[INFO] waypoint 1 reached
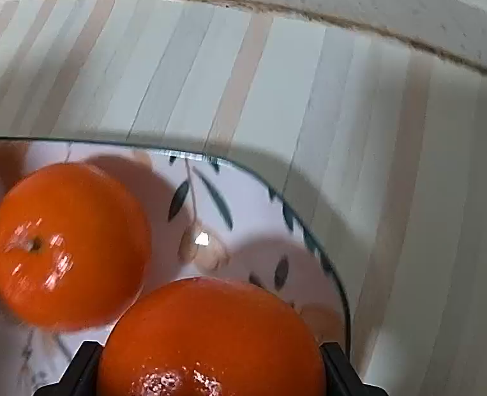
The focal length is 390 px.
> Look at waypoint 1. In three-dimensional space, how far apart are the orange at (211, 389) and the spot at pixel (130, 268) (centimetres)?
Roughly 5.8 centimeters
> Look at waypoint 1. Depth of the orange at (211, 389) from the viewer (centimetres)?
Roughly 7.7 centimeters
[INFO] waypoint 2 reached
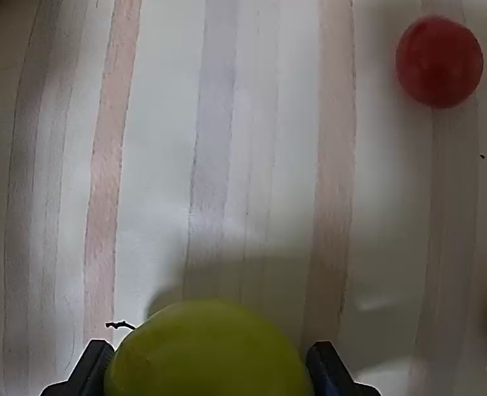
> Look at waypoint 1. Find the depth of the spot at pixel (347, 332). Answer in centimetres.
Roughly 12.4 centimeters
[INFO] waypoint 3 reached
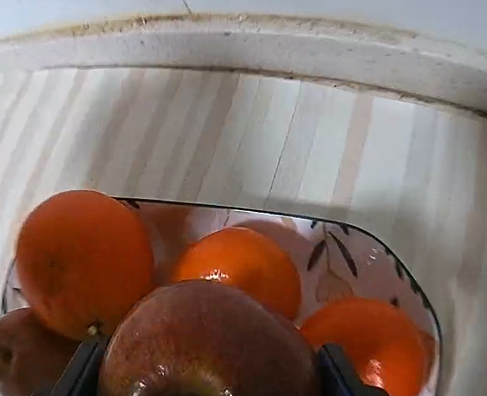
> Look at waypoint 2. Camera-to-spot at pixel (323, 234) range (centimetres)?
Roughly 12.5 centimeters
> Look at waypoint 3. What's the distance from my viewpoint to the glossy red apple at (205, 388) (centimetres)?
Roughly 7.3 centimeters
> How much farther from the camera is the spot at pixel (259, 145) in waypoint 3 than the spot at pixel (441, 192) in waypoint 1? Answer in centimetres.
8.6 centimeters
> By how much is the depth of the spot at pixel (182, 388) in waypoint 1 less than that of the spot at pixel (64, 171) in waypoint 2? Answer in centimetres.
6.5 centimeters
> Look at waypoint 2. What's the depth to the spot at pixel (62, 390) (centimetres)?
Roughly 7.8 centimeters
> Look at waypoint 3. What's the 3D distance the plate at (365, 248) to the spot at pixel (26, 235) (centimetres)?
Roughly 16.9 centimeters
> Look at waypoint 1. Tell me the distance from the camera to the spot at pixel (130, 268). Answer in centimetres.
Roughly 12.3 centimeters
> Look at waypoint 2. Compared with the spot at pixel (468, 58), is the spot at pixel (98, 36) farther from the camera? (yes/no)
Yes
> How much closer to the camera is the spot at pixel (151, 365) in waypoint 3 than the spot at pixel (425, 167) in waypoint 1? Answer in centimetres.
9.2 centimeters
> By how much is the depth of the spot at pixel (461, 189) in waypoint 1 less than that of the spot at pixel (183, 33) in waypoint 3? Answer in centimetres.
8.5 centimeters
